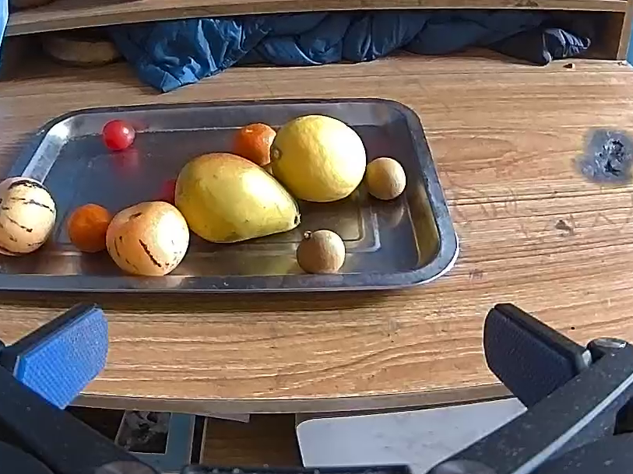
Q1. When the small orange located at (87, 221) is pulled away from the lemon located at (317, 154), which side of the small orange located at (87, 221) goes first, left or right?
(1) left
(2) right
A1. 1

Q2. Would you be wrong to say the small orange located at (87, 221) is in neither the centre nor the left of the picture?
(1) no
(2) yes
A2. 2

